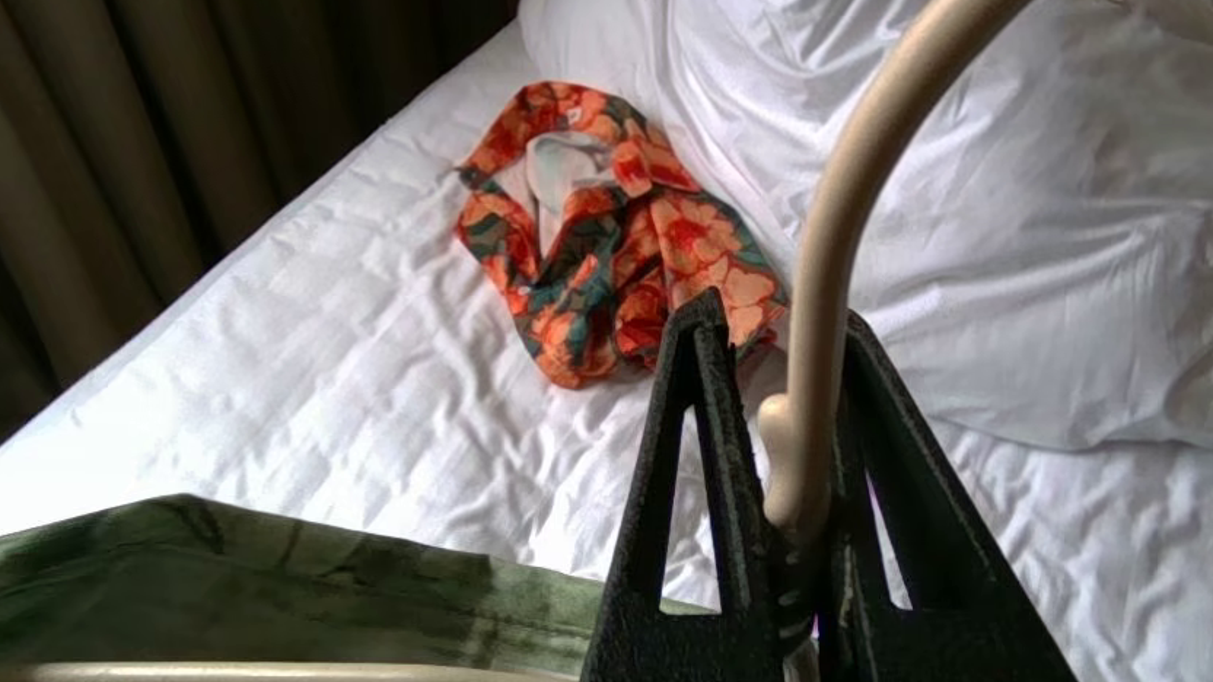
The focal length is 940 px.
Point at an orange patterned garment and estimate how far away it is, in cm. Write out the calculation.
Location: (617, 236)
Endpoints: (506, 307), (698, 182)
Span in the image = √((698 - 506)² + (307 - 182)²) = 229 px
Real span ≈ 22.7 cm
Distance from the camera = focal length · real span / span in the image = 940 · 22.7 / 229 = 93.2 cm
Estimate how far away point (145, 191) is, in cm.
150.4
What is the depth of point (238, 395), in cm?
84.9
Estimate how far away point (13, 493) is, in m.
0.762
